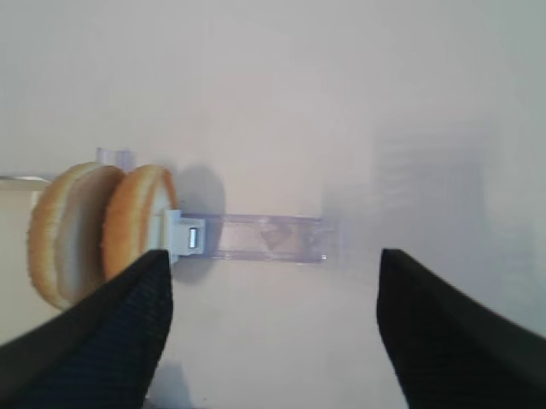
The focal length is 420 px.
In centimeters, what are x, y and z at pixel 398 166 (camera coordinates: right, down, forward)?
(9.0, -1.8, 30.5)

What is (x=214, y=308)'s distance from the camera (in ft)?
1.04

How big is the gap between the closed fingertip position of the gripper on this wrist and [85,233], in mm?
157

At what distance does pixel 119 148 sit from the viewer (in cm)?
32.8

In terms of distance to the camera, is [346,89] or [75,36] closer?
[346,89]

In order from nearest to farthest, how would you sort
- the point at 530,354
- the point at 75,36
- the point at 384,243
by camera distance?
the point at 530,354 < the point at 384,243 < the point at 75,36

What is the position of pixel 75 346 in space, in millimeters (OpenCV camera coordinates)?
(-34, 26, 71)

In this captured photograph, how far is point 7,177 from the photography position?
33.0 centimetres

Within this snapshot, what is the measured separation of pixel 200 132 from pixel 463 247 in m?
0.21

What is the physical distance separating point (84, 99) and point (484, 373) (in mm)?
339

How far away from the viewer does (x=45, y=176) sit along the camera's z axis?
1.097 ft

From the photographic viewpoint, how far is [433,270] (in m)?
0.30

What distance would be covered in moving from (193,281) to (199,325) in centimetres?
3.3

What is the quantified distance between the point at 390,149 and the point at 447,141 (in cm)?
4.0

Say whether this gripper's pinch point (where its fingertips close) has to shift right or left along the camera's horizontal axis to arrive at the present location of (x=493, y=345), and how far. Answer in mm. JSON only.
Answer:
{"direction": "right", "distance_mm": 37}

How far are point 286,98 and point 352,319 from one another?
6.77 inches

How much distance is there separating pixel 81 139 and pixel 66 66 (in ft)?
0.19

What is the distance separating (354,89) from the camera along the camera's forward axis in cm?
30.9

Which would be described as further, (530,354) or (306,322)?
(306,322)

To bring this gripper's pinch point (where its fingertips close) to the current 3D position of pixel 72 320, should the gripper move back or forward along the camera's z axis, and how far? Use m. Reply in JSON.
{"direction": "back", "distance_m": 0.041}

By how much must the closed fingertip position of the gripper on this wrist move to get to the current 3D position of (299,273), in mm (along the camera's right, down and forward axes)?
(18, 36, 188)

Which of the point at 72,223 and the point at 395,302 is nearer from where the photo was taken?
the point at 395,302

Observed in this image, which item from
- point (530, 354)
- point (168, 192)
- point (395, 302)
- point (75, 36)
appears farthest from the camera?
point (75, 36)

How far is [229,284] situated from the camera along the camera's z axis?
31.6 centimetres

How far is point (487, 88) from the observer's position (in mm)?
300

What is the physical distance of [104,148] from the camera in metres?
0.33

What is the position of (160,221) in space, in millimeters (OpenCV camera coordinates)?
(-70, 19, 256)
